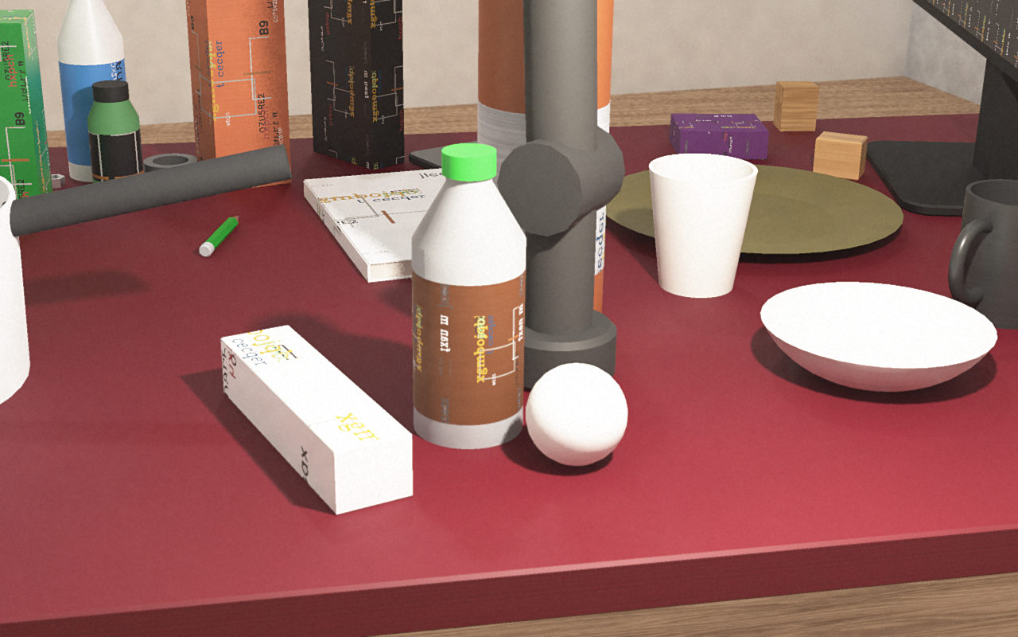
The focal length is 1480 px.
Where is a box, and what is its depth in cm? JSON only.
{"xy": [317, 419], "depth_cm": 79.2}
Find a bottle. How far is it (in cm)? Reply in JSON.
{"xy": [114, 132], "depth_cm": 126.2}
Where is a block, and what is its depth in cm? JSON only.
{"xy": [841, 155], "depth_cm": 136.4}
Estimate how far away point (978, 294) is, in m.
1.022
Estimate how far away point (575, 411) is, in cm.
79.5
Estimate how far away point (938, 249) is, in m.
1.185
